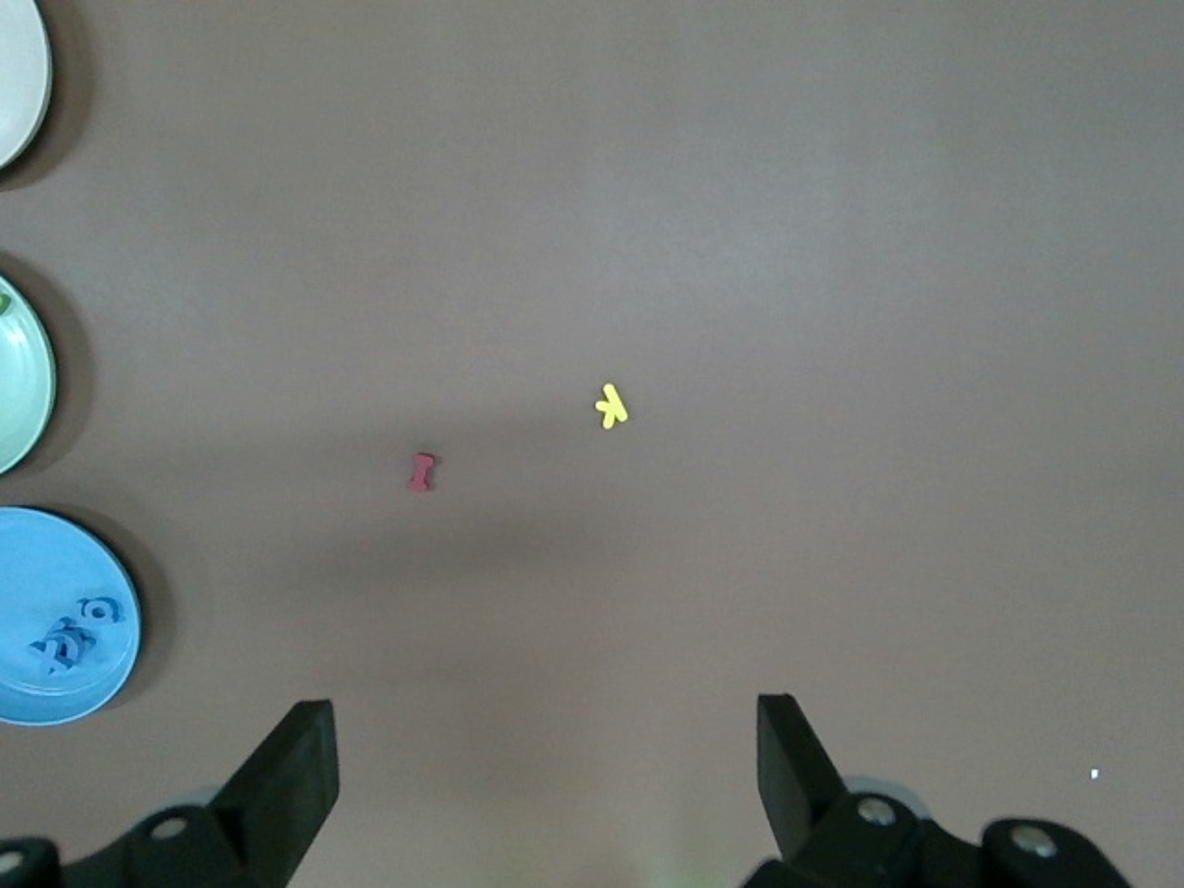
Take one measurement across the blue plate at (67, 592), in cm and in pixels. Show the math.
Actual span ≈ 17.5 cm
Edge pixels: (70, 522), (70, 720)
Span in the image = 720 - 522 = 198 px
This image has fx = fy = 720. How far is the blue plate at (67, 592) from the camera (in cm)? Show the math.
Depth = focal length · actual span / span in the image = 720 · 17.5 / 198 = 63.6 cm
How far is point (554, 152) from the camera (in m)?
0.564
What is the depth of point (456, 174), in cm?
56.8
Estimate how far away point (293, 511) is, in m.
0.615
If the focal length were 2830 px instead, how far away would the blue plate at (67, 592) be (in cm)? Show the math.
Depth = focal length · actual span / span in the image = 2830 · 17.5 / 198 = 250.1 cm
